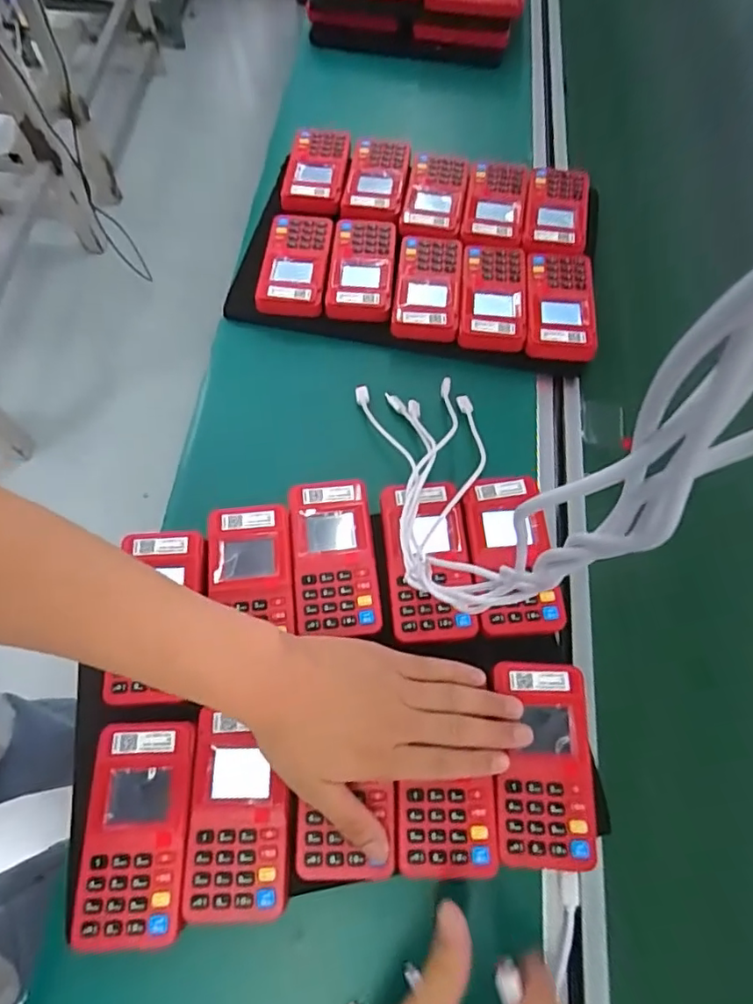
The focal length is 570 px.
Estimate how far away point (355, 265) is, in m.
0.540
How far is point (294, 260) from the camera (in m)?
0.540
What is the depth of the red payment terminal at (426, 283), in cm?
54.4
